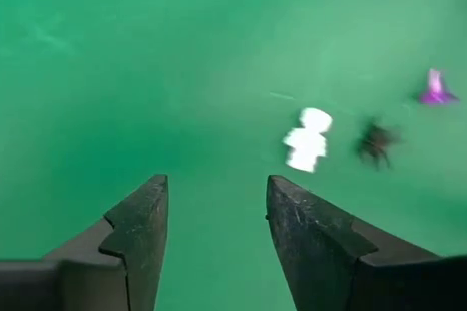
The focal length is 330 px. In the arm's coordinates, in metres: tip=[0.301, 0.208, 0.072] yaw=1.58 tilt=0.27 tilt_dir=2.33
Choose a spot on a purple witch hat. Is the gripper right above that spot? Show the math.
Purple witch hat: at (438, 95)
Where the gripper would land: (188, 147)
Error right in the image: about 0.162 m
Error up in the image: about 0.028 m
Image right, in the arm's axes = (cos(yaw), sin(yaw)) = (cos(1.58), sin(1.58)) = (-0.009, 1.000)
Image up, in the arm's axes = (-sin(yaw), cos(yaw)) = (-1.000, -0.009)
Move = error right * image right + error up * image up = 0.162 * (-0.009, 1.000) + 0.028 * (-1.000, -0.009) = (-0.029, 0.162) m
New position = tip + move = (0.301, 0.208) + (-0.029, 0.162) = (0.272, 0.370) m
Distance to move = sqrt((-0.029)^2 + 0.162^2) = 0.165 m
Lined up (within 0.02 m)? 0.165 >= 0.02, so no
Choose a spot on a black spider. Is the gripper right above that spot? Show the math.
Black spider: at (378, 139)
Where the gripper would land: (188, 147)
Error right in the image: about 0.120 m
Error up in the image: about 0.000 m
Image right, in the arm's axes = (cos(yaw), sin(yaw)) = (cos(1.58), sin(1.58)) = (-0.009, 1.000)
Image up, in the arm's axes = (-sin(yaw), cos(yaw)) = (-1.000, -0.009)
Move = error right * image right + error up * image up = 0.120 * (-0.009, 1.000) + 0.000 * (-1.000, -0.009) = (-0.001, 0.120) m
New position = tip + move = (0.301, 0.208) + (-0.001, 0.120) = (0.300, 0.328) m
Distance to move = sqrt((-0.001)^2 + 0.120^2) = 0.120 m
Lined up (within 0.02 m)? 0.120 >= 0.02, so no
